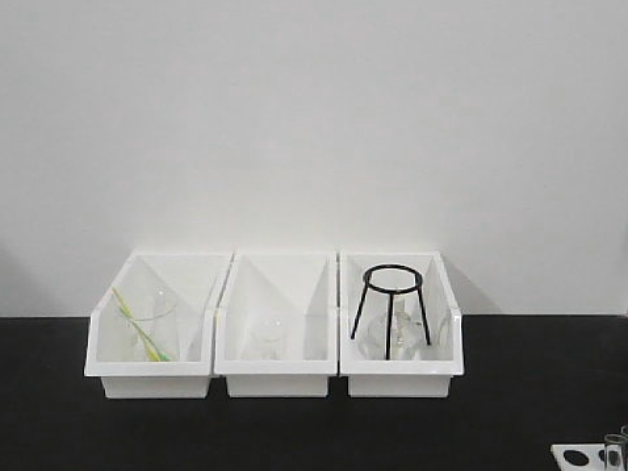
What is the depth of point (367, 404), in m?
0.84
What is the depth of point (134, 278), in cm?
95.6
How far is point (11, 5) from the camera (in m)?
0.84
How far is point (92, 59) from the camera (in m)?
0.88
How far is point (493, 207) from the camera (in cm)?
95.9
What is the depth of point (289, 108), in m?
0.90
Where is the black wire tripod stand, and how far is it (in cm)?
(417, 284), 98.7 cm
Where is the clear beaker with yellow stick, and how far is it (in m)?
(150, 304), 0.993 m
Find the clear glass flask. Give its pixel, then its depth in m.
(407, 342), 0.920 m
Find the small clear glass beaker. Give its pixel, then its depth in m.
(271, 329), 0.982 m
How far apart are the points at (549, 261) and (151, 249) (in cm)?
61.2
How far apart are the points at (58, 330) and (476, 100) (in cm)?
71.6
